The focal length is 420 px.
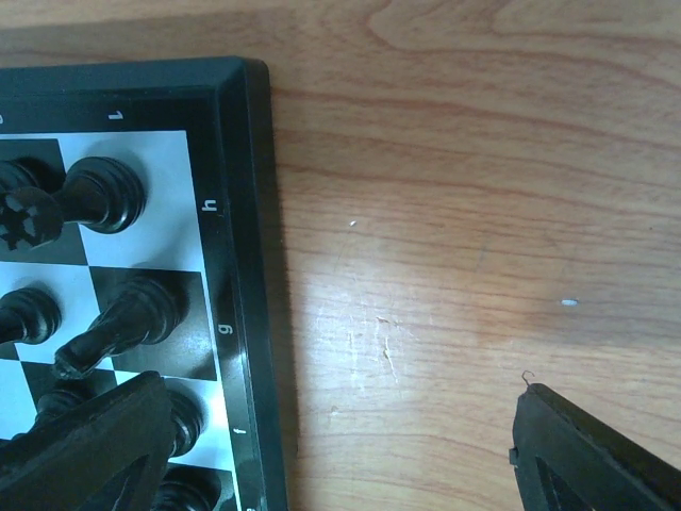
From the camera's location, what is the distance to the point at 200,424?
4.59 inches

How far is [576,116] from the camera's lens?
0.090 meters

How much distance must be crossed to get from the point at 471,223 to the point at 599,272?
0.033m

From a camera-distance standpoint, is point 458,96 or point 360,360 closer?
point 458,96

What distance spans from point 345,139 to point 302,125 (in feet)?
0.036

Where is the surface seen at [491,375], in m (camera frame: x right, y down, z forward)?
(0.042, 0.033, 0.115)

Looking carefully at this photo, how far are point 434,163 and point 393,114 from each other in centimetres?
1.5

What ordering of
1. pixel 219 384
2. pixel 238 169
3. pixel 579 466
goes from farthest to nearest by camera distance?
pixel 219 384 > pixel 238 169 > pixel 579 466

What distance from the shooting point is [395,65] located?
0.093 meters

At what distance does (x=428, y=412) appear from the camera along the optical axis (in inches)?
4.85

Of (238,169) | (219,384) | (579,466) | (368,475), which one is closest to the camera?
(579,466)

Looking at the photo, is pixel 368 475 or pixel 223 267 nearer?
pixel 223 267

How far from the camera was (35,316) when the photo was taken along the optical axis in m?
0.109

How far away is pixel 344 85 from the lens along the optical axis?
96 mm

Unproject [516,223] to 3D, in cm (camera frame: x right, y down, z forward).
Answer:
(4.2, -0.8, 10.0)

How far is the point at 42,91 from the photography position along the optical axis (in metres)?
0.092

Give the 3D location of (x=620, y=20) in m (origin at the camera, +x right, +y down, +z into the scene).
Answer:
(0.056, -0.047, 0.082)

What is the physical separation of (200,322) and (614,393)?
0.363ft

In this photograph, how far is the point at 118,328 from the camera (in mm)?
88

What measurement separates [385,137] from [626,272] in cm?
6.6

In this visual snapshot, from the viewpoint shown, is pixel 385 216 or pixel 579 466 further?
pixel 385 216

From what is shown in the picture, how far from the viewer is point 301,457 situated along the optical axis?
0.139 metres
